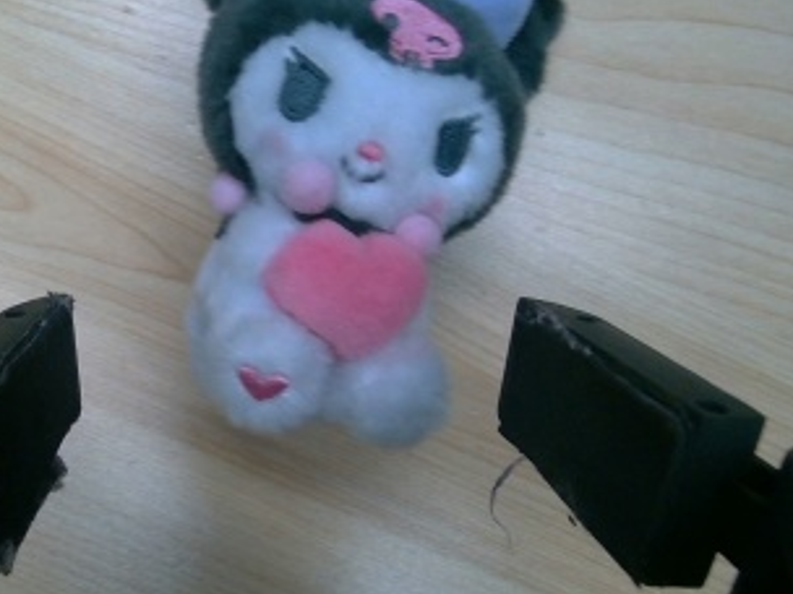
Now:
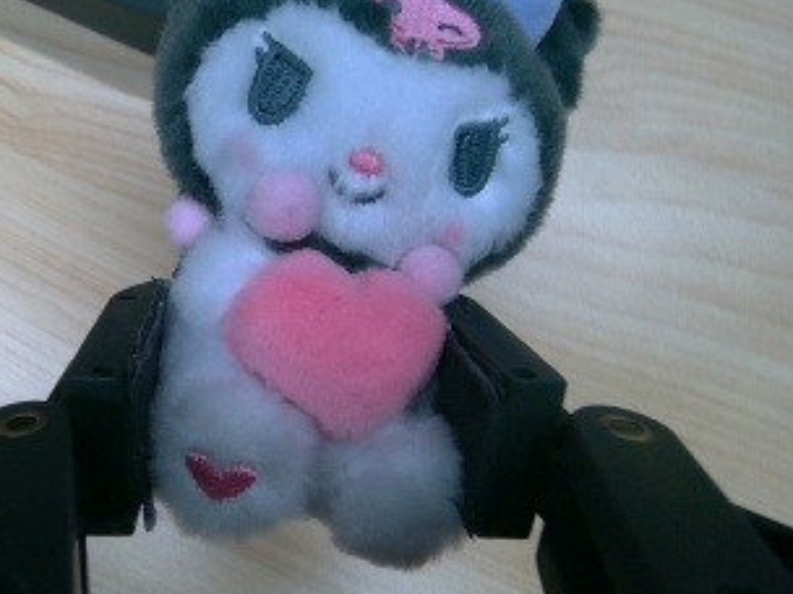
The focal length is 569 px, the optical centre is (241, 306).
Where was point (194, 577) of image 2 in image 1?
[150, 480]
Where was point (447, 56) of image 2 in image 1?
moved
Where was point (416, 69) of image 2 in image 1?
moved
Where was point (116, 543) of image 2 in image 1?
hidden
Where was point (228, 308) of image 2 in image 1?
moved
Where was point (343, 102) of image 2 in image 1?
moved
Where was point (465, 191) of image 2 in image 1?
moved
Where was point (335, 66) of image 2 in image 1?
moved
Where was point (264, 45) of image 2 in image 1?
moved
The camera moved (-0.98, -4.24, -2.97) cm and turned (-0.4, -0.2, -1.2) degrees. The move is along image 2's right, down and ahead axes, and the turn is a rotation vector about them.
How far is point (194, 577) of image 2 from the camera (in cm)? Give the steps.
In image 1: (150, 480)
Lens distortion: small
With the camera's turn undone = (150, 480) rotated by (0.4, 0.2, 1.2) degrees = (149, 474)
Shift in y = 474 − 577 = -103 px
Pixels from centre = 474 − 306 = 168 px
Depth = (focal length × move down − pixels from centre × move ahead) ÷ shift = (569 × (-4.24) − 168 × (-2.97)) ÷ (-103) = (-2412.56 − (-498.96)) ÷ (-103) = -1913.6 ÷ (-103) = 18.6 cm
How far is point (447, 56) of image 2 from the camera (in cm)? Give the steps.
In image 1: it moved, so can't triangulate
Estimated depth ≈ 7.0 cm
